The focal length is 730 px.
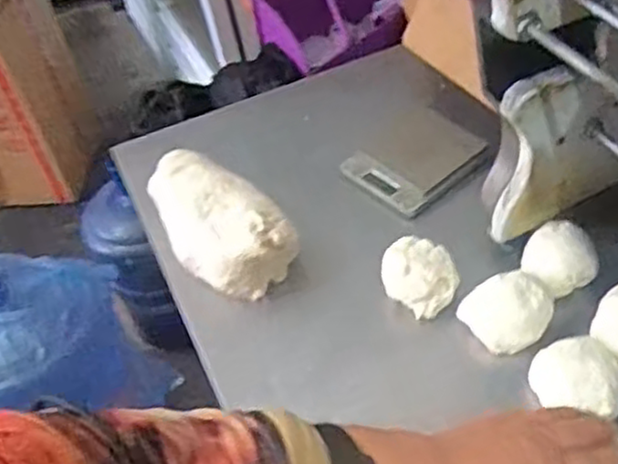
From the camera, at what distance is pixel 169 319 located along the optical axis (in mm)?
1579

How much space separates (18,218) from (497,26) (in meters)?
1.933

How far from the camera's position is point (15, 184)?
1994 millimetres

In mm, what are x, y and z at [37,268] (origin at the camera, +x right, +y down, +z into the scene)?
(-458, 62, 1342)

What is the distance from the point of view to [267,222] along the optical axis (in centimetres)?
64.9

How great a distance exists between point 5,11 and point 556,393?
1.578 metres

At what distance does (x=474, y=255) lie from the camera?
665 millimetres

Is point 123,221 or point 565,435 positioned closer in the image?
point 565,435

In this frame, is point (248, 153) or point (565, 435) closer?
point (565, 435)

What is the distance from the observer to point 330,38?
1165 mm

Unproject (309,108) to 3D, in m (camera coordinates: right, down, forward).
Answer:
(0.003, -0.145, 0.863)

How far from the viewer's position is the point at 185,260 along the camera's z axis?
68.2 cm

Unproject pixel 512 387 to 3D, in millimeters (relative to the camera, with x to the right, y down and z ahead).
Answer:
(167, 129, 580)

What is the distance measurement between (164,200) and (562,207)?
0.376 m

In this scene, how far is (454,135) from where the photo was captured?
0.770 metres

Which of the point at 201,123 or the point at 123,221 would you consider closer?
the point at 201,123

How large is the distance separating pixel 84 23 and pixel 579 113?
2.509 meters

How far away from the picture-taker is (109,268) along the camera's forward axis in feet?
4.529

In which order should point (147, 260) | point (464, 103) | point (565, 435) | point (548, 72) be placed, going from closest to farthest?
point (565, 435)
point (548, 72)
point (464, 103)
point (147, 260)

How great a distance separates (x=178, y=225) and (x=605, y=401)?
405mm

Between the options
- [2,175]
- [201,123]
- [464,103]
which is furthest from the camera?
[2,175]

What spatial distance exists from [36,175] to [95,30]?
104.2 cm

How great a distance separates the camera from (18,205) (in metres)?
2.086
